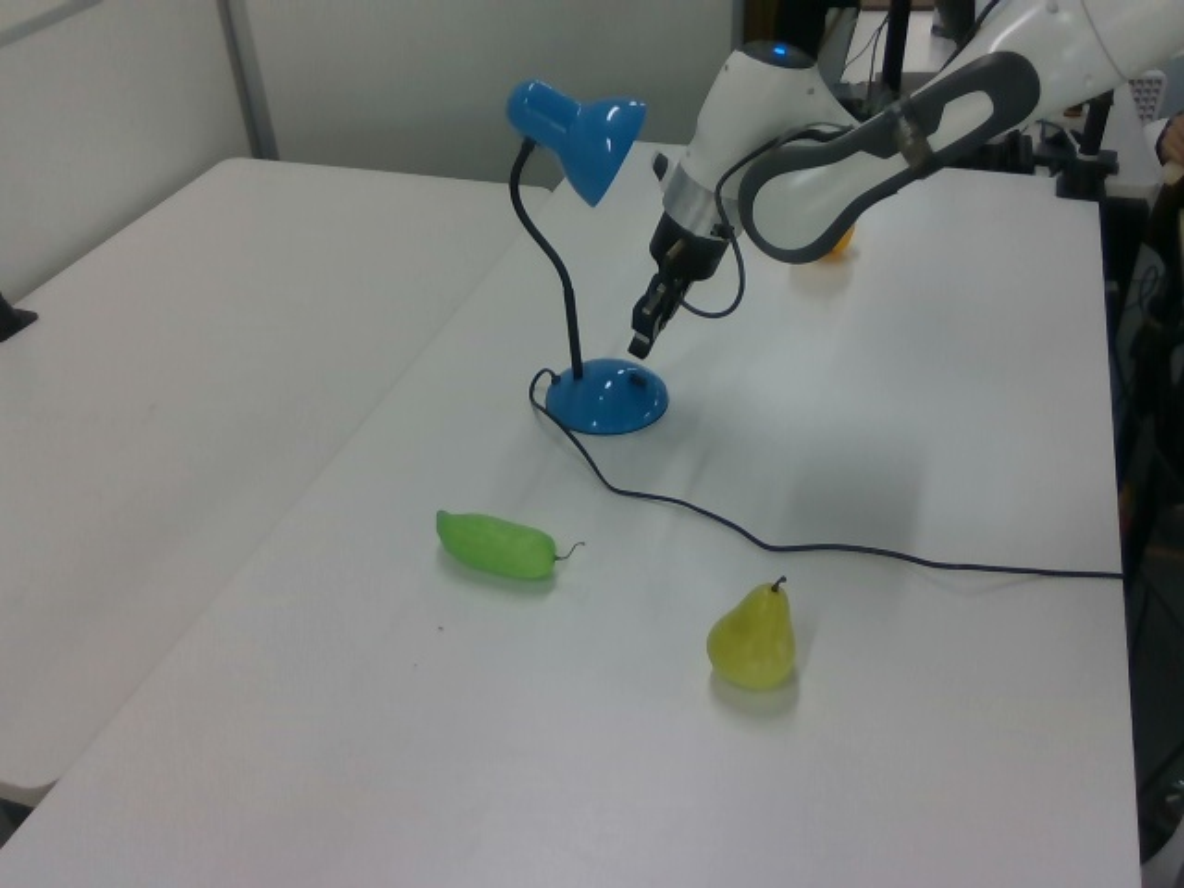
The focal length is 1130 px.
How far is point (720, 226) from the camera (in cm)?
108.5
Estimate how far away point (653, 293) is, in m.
1.144
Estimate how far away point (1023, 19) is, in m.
0.873
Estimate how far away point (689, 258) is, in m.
1.115
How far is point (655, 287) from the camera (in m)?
1.144
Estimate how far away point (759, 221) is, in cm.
96.7
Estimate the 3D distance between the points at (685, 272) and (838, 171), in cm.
23.3
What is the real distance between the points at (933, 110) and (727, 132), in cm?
20.1
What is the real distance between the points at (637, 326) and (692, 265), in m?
0.099
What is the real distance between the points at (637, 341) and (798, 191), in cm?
31.7
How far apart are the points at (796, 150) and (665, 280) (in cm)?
22.4
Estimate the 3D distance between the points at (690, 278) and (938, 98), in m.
0.319
